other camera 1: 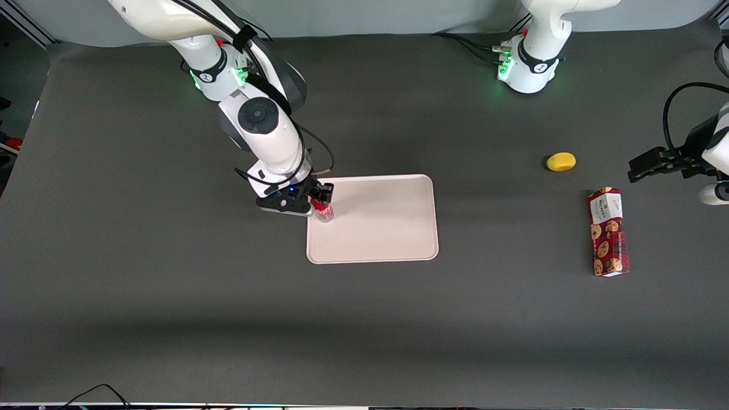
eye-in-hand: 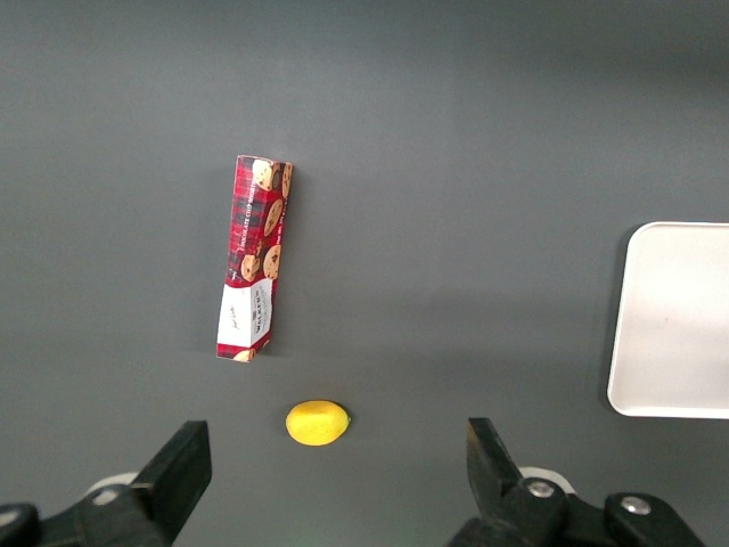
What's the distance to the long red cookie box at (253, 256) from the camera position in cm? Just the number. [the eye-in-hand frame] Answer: 48.7
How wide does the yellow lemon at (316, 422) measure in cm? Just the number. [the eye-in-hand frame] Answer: 5.7
